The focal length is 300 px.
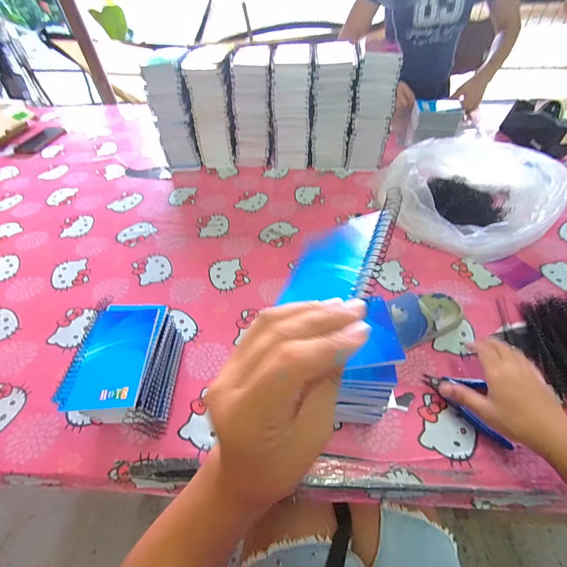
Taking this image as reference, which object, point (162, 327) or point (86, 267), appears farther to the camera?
point (86, 267)

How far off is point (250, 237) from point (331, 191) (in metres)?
0.256

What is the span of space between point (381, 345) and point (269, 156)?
68.8 centimetres

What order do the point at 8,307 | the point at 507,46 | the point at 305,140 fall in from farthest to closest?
the point at 507,46 → the point at 305,140 → the point at 8,307

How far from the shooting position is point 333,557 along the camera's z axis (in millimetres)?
425

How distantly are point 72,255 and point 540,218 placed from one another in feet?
3.105

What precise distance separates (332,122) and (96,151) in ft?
2.405

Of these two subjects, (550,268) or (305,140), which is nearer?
(550,268)

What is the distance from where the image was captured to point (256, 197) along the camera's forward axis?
0.760 meters

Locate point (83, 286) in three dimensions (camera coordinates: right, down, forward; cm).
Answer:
(-39.1, 0.5, 58.8)

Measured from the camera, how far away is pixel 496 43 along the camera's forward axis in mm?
1071

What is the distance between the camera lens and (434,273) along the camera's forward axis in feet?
1.915

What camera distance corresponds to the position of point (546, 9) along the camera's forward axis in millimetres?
1378

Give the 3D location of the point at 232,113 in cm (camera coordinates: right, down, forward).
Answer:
(-12.9, -42.9, 76.0)

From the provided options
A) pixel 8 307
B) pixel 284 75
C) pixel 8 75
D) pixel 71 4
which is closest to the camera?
pixel 8 307

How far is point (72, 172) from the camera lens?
0.871m

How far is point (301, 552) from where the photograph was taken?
1.433ft

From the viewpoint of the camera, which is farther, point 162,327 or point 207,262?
point 207,262

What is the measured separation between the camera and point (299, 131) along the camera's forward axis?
0.768 m

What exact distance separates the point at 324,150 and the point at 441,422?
26.76 inches

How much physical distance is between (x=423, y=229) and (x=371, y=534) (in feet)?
1.780

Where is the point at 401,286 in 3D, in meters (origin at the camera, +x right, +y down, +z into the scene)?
(0.219, 0.006, 0.559)

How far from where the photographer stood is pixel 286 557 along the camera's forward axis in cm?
43.3
